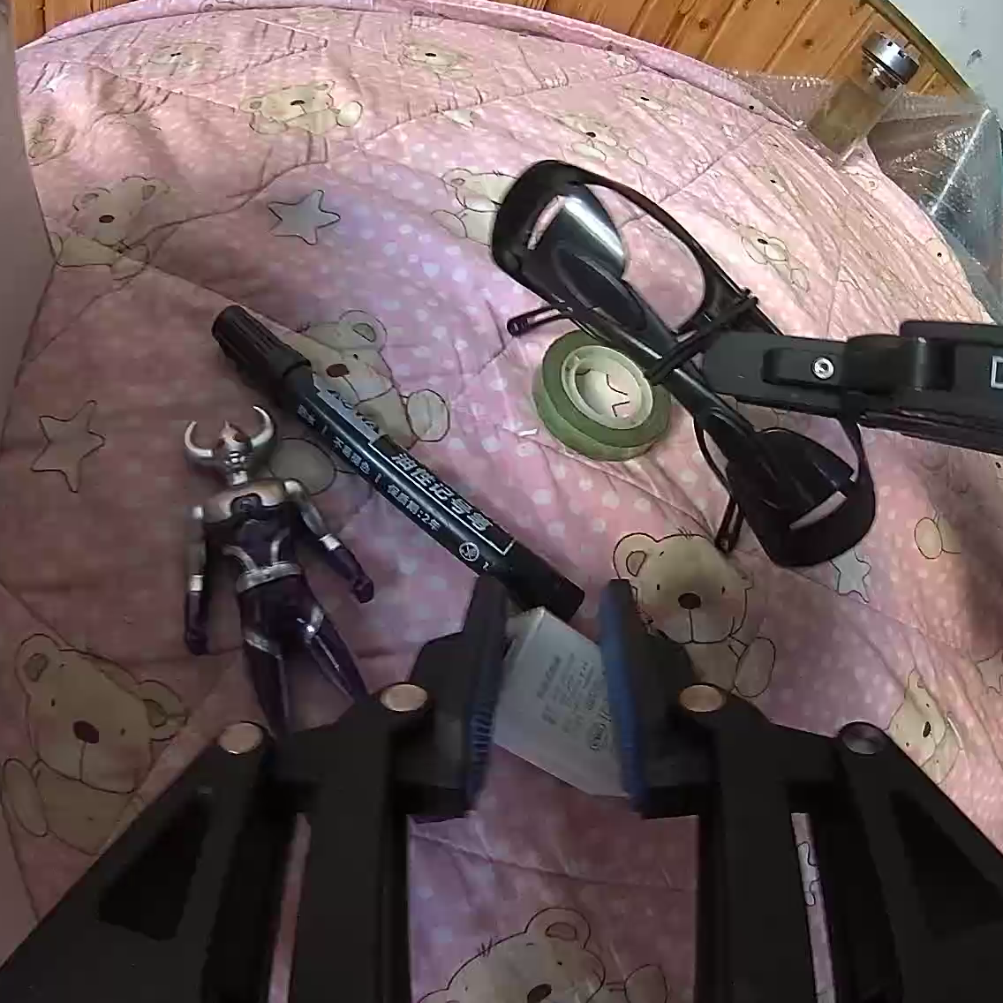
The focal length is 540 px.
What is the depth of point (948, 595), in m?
0.21
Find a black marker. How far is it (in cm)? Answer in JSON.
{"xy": [268, 363], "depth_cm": 13.7}
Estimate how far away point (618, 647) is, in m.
0.10
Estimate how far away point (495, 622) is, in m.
0.10
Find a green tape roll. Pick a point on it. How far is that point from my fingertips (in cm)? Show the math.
Where the fingertips would meet: at (549, 594), depth: about 13.1 cm
Green tape roll: at (597, 403), depth: about 18.5 cm
Ahead = object depth - fingertip depth = 18.5 - 13.1 = 5.4 cm
Right of the fingertips: about 1.6 cm
Down from the fingertips: about -5.2 cm
Total distance = sqrt(ahead^2 + right^2 + down^2) = sqrt(5.4^2 + 1.6^2 + (-5.2)^2) = 7.7 cm
